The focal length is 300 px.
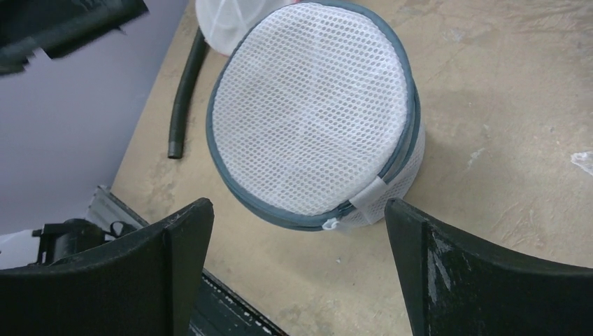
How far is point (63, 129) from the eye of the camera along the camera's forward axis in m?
0.613

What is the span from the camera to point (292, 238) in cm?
35.8

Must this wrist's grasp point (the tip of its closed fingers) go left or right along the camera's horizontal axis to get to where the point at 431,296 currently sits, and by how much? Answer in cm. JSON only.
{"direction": "right", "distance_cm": 4.4}

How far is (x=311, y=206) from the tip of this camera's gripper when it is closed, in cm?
5.2

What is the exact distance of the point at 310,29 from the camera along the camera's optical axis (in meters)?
0.225

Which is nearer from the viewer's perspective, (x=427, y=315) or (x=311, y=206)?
(x=427, y=315)

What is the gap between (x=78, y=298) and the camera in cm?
6.0

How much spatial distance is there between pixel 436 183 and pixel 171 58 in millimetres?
620

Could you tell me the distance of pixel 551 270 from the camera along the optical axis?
6.1 centimetres

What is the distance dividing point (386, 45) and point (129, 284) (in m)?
0.190

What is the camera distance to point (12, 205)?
1.909 ft

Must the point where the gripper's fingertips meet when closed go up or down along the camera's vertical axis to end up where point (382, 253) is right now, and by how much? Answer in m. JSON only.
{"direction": "down", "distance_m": 0.063}

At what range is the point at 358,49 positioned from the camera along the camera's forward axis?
0.678ft

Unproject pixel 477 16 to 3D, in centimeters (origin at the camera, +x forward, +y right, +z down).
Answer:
(30.0, 17.5, -15.6)

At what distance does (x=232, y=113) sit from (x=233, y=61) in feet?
0.142

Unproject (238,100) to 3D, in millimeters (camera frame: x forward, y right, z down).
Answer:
(247, -52, -59)

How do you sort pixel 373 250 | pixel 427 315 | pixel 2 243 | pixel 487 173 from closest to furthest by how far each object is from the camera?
1. pixel 427 315
2. pixel 487 173
3. pixel 373 250
4. pixel 2 243

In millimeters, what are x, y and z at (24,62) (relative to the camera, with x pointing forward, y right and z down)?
(152, -141, -56)

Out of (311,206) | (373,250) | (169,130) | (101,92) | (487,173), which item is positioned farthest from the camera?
(101,92)

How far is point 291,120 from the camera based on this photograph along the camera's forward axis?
23.6cm

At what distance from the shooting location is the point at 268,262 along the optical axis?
369 millimetres

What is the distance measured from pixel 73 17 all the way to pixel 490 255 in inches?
8.20

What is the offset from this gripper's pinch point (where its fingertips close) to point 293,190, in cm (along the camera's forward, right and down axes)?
(6.3, -0.5, -0.3)

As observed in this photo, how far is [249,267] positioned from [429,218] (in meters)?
0.311

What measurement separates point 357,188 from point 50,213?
2.366ft

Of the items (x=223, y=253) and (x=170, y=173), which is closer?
(x=223, y=253)
